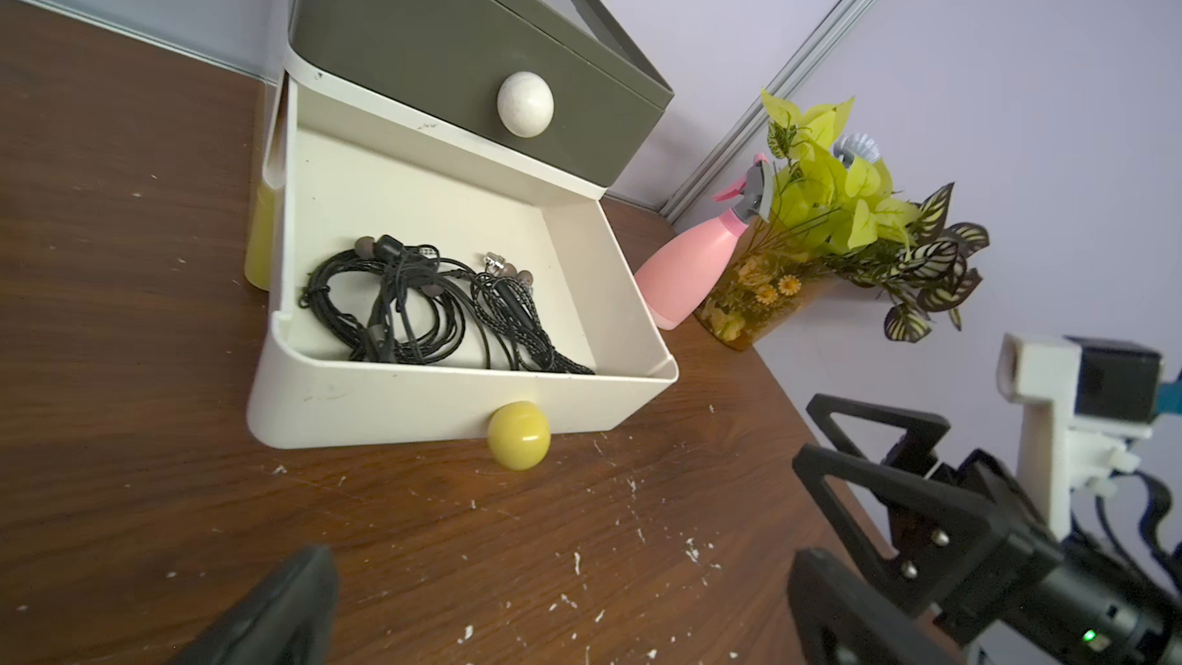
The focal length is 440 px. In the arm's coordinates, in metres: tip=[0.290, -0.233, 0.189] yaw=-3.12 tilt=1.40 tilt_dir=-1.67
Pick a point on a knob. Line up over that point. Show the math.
Knob: pixel (527, 103)
Spot straight below the gripper: below the picture
Error right in the picture: about -0.039 m
Error up in the picture: about 0.189 m
Picture right, in the arm's axes = (cos(yaw), sin(yaw)) = (cos(-3.12), sin(-3.12)) = (-1.000, -0.022)
Picture up, in the arm's axes = (-sin(yaw), cos(yaw)) = (0.022, -1.000)
Move = error right * picture right + error up * picture up = -0.039 * (-1.000, -0.022) + 0.189 * (0.022, -1.000) = (0.043, -0.188) m
New position = tip + move = (0.290, -0.233) + (0.043, -0.188) = (0.333, -0.421) m
Distance to move = sqrt(0.043^2 + (-0.188)^2) = 0.193 m
Lined up before the move (within 0.02 m)? 0.193 >= 0.02, so no
